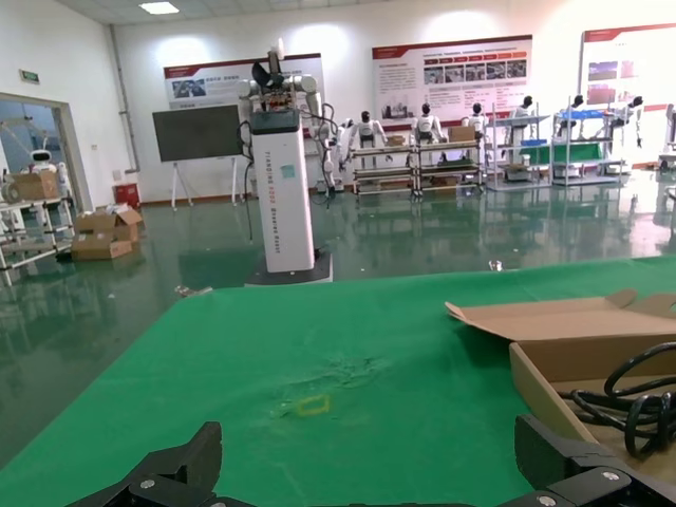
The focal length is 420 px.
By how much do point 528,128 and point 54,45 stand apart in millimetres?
6798

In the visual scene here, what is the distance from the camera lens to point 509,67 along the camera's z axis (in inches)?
250.37

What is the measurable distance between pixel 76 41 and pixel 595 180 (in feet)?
25.204

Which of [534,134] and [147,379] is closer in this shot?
[147,379]

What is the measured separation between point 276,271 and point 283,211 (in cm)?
46.1

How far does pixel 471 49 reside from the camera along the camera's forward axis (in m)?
6.355

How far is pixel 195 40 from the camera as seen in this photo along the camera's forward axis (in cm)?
646.4

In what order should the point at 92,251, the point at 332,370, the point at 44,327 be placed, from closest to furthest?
the point at 332,370
the point at 44,327
the point at 92,251

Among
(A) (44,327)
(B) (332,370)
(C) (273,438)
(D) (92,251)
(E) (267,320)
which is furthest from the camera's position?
(D) (92,251)

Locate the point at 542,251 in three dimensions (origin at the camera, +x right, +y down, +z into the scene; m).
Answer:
(1.697, 0.004, 3.376)

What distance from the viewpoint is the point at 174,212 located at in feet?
20.258

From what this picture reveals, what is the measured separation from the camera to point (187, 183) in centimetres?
692.8

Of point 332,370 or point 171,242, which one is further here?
point 171,242

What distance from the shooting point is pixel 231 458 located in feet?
1.407

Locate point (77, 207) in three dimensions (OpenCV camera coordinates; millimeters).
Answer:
(-3773, -644, 6020)

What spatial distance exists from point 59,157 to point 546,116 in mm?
7031

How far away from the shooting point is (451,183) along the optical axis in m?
6.035

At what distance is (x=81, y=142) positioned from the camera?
6076mm

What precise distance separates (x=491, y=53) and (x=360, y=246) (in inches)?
176.65

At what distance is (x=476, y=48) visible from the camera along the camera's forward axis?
20.817 ft

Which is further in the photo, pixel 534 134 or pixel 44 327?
pixel 534 134

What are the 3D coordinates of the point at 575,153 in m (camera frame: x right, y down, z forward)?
(3.344, -1.363, 5.725)

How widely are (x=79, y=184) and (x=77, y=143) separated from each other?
596 mm
